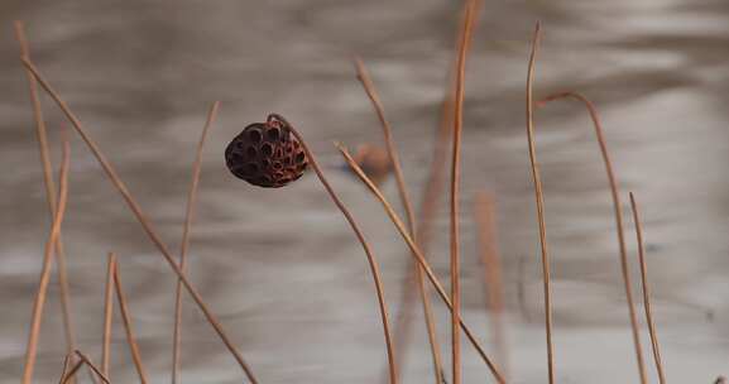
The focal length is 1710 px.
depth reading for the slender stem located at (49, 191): 2.1 m
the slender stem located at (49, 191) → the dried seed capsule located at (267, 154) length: 0.5 m
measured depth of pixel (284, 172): 1.7 m
